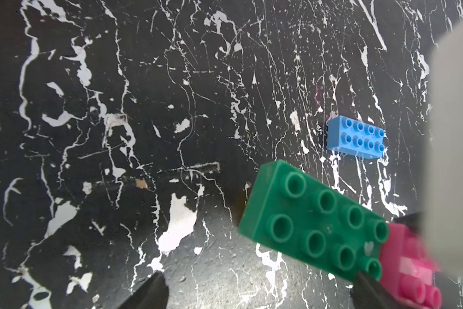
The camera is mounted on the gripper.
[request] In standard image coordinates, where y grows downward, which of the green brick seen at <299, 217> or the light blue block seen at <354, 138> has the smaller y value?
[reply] The light blue block
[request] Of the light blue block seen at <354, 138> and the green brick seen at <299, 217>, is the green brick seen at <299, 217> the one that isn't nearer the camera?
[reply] No
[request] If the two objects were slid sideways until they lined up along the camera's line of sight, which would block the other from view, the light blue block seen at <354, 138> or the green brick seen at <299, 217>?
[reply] The green brick
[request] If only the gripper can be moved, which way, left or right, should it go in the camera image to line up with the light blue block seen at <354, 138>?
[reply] Right
